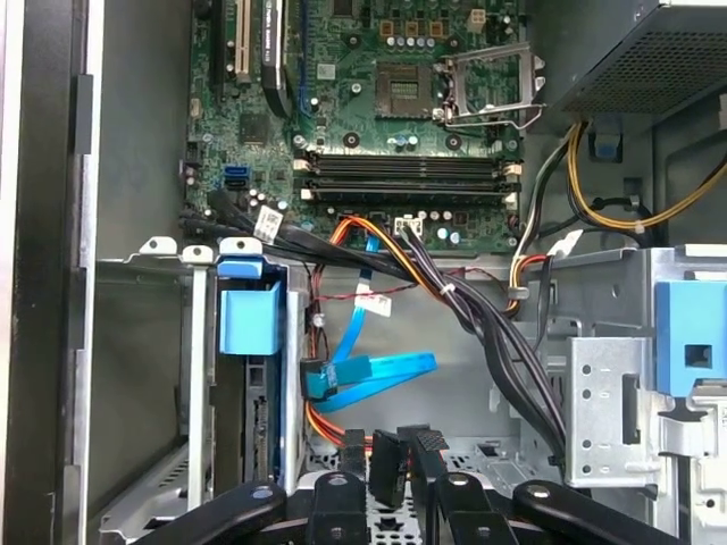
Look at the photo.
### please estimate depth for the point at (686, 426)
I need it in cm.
17.7

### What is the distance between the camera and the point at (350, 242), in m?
0.306

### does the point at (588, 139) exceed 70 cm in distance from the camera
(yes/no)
No

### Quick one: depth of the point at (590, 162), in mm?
342

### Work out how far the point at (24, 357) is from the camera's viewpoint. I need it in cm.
16.5

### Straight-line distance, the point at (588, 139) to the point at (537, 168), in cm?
4.7

